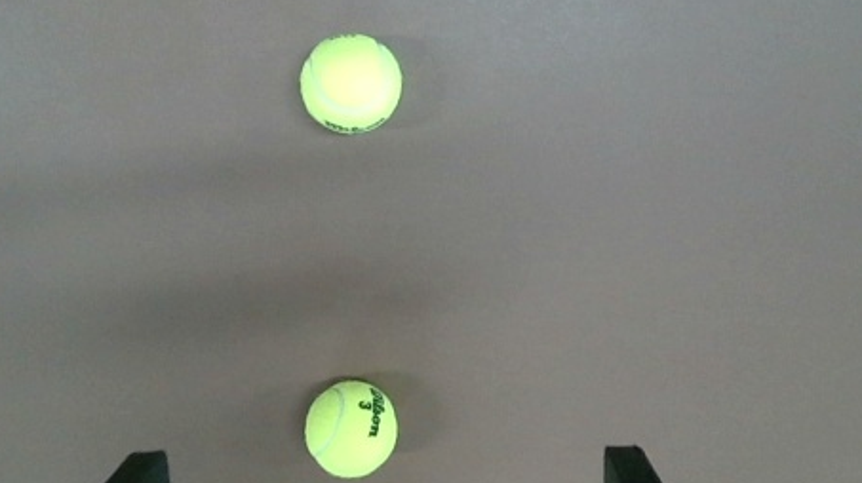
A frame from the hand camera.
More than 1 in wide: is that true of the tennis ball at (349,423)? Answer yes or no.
Yes.

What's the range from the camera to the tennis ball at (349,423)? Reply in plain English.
20.4 in.

